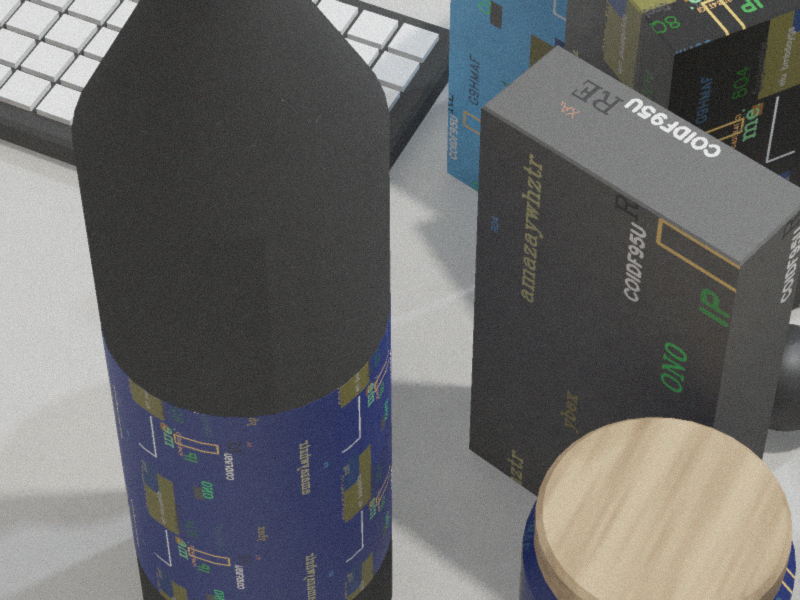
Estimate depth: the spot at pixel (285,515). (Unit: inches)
28.1

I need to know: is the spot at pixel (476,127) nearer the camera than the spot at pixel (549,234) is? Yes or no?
No

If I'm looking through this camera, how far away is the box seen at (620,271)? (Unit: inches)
28.5

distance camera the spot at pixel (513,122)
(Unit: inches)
28.3

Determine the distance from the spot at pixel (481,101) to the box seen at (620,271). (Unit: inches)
7.7

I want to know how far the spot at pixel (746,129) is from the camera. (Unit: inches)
31.6

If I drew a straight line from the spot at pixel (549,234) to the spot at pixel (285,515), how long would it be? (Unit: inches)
4.8

